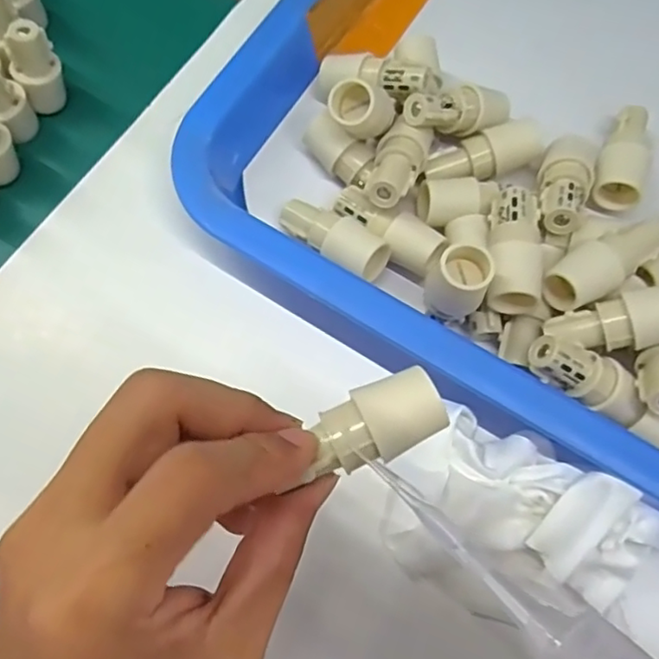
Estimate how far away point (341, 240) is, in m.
0.262
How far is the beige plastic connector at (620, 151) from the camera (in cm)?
28.4
